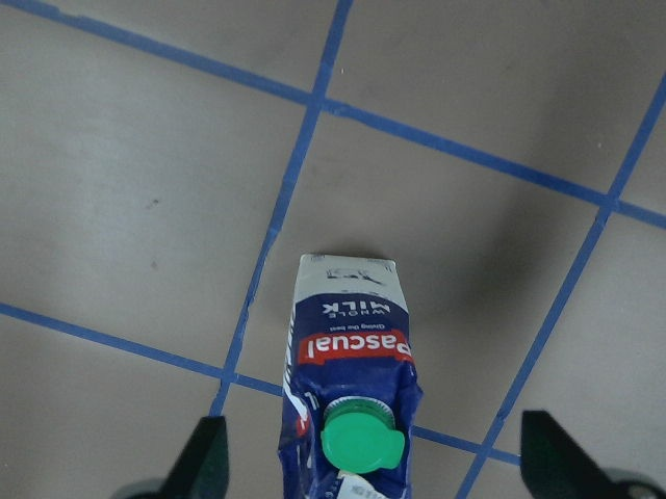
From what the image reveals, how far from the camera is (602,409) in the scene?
1.386ft

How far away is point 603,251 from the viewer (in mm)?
382

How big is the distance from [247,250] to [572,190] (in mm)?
256

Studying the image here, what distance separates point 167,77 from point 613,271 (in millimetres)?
374

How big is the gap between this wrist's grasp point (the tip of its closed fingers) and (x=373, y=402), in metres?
0.051

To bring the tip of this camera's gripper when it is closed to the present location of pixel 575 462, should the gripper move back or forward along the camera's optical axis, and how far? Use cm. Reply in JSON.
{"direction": "back", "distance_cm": 4.5}

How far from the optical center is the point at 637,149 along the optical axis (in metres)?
0.360

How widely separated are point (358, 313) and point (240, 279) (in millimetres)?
167

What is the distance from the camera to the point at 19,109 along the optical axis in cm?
35.5

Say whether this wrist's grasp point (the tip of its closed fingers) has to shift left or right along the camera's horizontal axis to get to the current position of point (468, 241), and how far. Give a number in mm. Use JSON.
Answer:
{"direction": "right", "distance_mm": 93}

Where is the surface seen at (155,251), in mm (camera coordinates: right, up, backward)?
(-143, -1, -385)

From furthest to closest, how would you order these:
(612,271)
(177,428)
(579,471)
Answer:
(177,428) > (612,271) > (579,471)

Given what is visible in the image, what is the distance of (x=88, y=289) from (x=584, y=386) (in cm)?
42.5

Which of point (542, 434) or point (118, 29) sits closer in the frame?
point (542, 434)

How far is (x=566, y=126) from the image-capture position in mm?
356

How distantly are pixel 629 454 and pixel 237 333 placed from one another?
14.47 inches

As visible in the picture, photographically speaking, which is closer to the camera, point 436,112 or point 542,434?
point 542,434

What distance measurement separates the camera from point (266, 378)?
1.366 feet

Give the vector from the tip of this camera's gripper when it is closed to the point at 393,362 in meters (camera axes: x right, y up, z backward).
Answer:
(0.015, 0.007, -0.057)

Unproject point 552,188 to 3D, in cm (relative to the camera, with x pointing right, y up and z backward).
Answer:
(16.5, 4.6, -36.9)

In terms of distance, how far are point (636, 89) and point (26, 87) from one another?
0.443m

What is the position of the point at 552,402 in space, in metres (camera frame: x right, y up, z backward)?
(0.189, -0.134, -0.421)

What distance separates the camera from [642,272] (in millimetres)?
387

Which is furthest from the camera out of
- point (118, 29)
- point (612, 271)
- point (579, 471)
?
point (612, 271)

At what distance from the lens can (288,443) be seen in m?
0.249

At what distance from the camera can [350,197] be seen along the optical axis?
1.220 feet

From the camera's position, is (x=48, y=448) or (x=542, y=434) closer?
(x=542, y=434)
